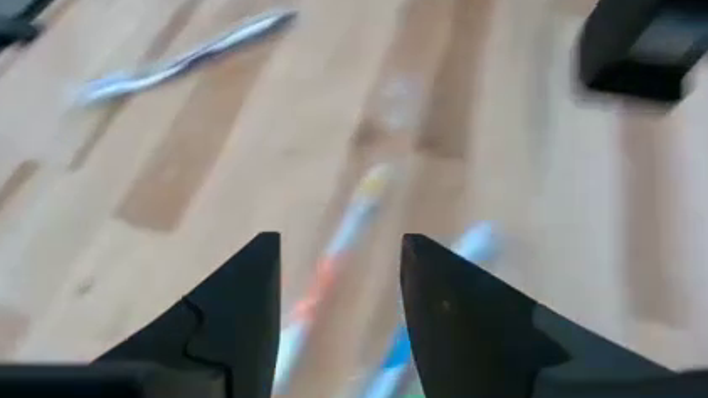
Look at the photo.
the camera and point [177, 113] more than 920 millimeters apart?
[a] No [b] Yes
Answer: a
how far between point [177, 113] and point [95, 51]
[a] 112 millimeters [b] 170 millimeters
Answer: a
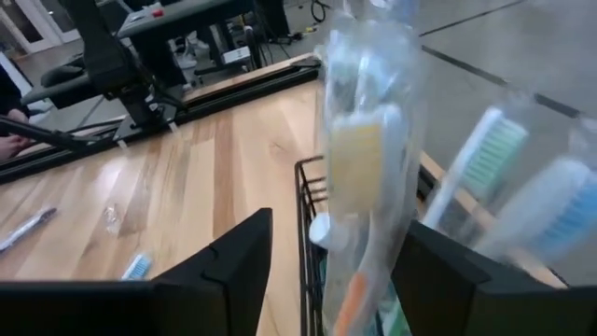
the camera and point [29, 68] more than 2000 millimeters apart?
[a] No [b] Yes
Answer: b
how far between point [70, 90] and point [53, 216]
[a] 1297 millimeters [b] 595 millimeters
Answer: b
